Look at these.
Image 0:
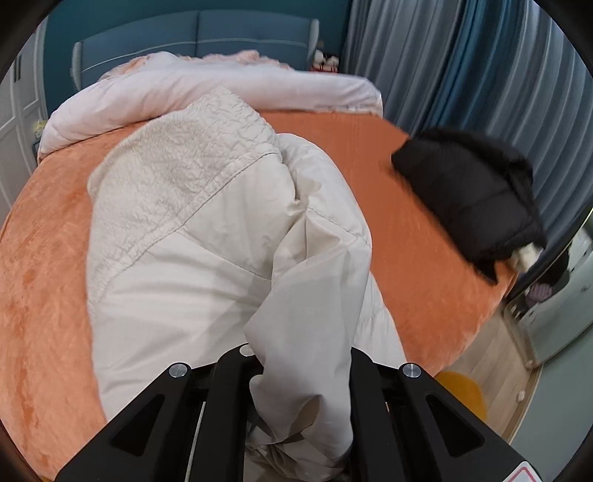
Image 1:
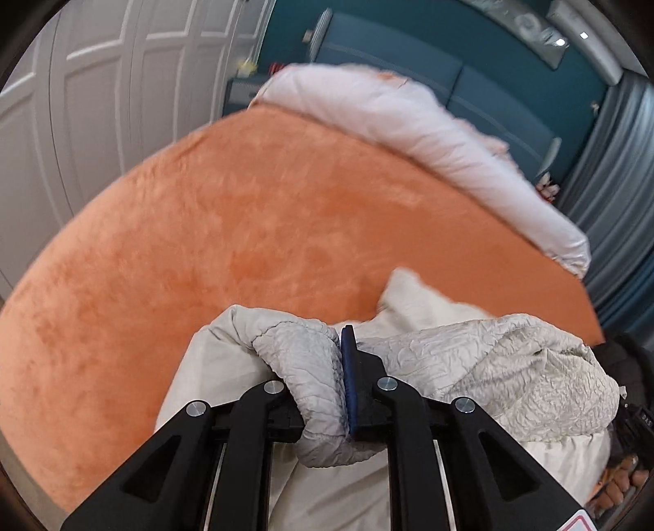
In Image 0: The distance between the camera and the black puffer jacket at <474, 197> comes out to 15.3 inches.
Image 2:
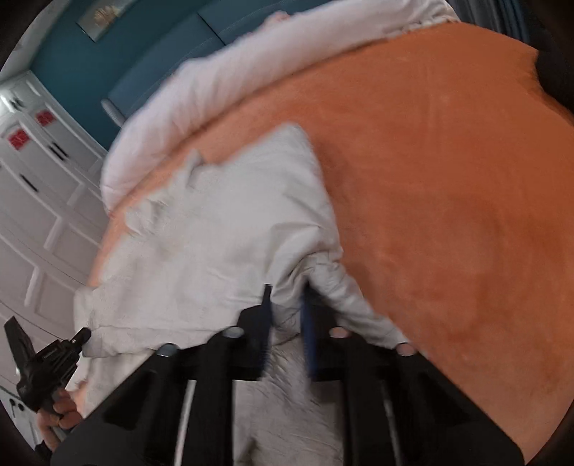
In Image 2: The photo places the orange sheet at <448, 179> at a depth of 5.4 inches.
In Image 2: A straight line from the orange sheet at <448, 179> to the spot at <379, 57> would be 15.9 inches long.
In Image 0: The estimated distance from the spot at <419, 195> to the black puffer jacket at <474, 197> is 6.1 inches.
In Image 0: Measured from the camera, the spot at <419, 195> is 20.4 inches away.
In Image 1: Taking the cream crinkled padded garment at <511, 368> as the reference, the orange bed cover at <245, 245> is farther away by 7.1 inches.
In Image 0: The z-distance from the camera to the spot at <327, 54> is 59.6 inches.
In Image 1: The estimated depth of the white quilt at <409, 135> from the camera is 28.1 inches.
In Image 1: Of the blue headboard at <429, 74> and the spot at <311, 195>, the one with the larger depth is the blue headboard at <429, 74>.
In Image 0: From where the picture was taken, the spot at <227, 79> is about 25.7 inches away.
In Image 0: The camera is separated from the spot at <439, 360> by 9.9 inches.
